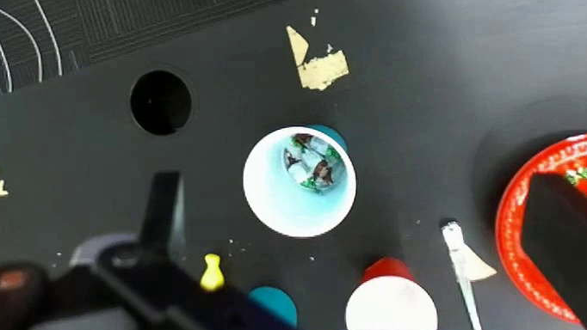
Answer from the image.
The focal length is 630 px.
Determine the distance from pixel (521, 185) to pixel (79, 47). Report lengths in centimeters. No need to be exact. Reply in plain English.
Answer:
The distance from pixel (521, 185) to pixel (79, 47) is 117 cm.
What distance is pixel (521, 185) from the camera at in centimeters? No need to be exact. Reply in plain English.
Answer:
The z-distance from the camera to pixel (521, 185) is 61 cm.
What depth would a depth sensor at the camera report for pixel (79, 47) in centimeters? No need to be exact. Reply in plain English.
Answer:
The z-distance from the camera to pixel (79, 47) is 148 cm.
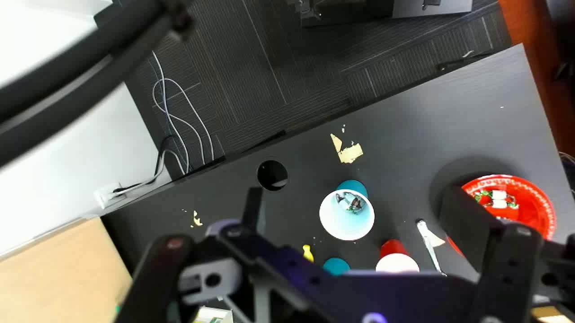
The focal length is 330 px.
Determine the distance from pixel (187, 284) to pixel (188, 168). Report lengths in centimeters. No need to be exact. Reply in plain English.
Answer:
The distance from pixel (187, 284) to pixel (188, 168) is 165 cm.
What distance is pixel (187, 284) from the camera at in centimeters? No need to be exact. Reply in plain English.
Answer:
The z-distance from the camera to pixel (187, 284) is 10 cm.
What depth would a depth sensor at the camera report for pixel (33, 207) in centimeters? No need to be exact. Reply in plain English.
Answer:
The z-distance from the camera to pixel (33, 207) is 99 cm.
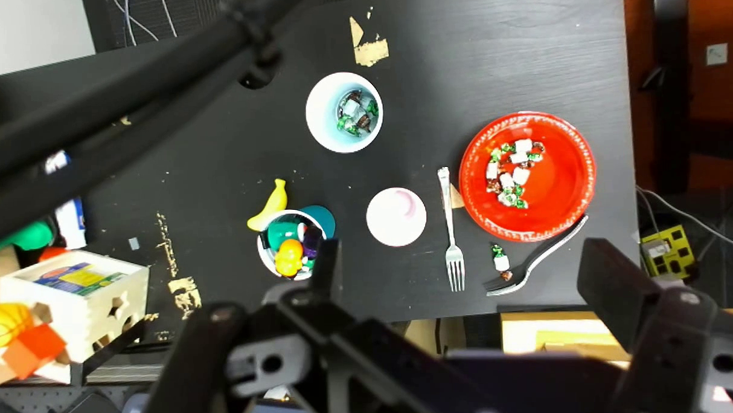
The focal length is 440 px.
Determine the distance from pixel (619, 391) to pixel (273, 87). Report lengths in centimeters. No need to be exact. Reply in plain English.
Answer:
The distance from pixel (619, 391) to pixel (273, 87) is 67 cm.
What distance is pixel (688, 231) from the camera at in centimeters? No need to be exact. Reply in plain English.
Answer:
The z-distance from the camera to pixel (688, 231) is 131 cm.
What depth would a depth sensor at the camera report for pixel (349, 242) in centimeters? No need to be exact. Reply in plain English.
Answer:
The z-distance from the camera to pixel (349, 242) is 71 cm.
